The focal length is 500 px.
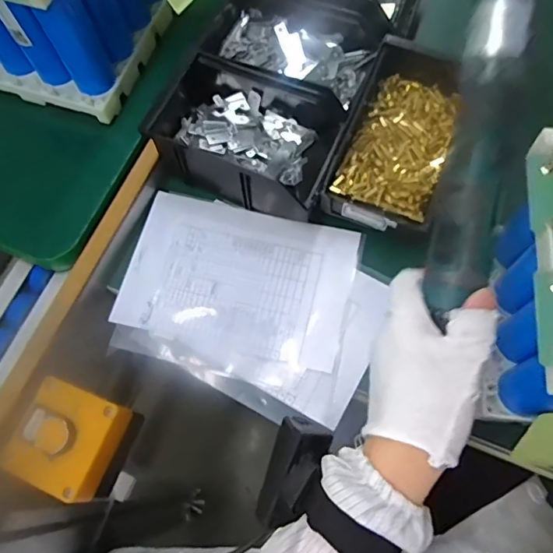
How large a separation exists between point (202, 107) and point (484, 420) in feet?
1.316

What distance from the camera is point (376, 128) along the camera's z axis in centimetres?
48.4

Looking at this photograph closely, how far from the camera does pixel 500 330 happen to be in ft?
1.384

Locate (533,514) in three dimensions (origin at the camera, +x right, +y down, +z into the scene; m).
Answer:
(0.234, 0.216, 0.451)

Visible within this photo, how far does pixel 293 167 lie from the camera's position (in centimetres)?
49.9

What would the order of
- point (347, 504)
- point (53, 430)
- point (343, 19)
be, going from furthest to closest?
point (343, 19) → point (53, 430) → point (347, 504)

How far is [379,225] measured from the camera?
1.503ft

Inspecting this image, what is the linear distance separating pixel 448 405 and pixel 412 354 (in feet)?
0.113

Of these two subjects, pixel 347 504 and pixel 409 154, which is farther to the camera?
pixel 409 154

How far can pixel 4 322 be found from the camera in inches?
18.86

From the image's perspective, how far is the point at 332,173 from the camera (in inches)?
18.06

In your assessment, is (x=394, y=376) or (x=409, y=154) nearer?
(x=394, y=376)

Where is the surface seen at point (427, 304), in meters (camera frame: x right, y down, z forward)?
(0.096, 0.018, 0.315)

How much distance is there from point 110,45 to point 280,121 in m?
0.179

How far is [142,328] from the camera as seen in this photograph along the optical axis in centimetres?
45.8

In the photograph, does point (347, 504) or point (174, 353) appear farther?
point (174, 353)

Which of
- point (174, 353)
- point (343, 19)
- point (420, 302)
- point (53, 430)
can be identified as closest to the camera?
point (420, 302)

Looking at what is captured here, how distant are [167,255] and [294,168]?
153 millimetres

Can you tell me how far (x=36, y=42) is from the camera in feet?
1.457

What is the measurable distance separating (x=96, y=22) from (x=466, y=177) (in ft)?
1.175

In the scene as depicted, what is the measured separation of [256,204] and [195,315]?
128mm

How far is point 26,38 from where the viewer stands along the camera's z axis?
44.2cm

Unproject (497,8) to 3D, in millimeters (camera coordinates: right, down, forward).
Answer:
(128, -155, 287)
